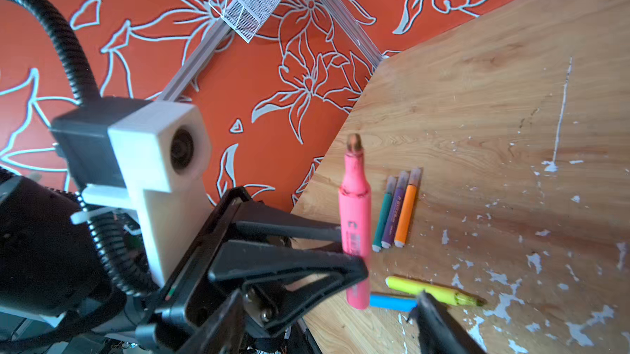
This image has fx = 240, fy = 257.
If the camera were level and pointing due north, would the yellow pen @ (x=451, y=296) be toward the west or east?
East
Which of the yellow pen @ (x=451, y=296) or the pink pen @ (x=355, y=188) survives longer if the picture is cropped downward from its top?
The yellow pen
